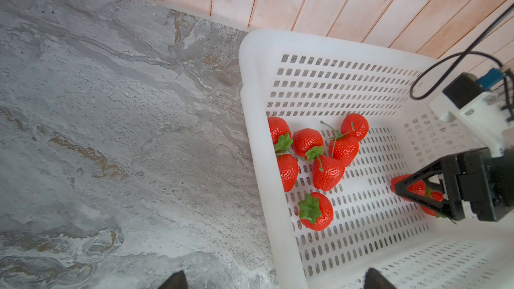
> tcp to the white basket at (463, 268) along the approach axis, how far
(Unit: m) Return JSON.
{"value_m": 0.083}
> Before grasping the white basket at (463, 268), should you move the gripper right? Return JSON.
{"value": true}
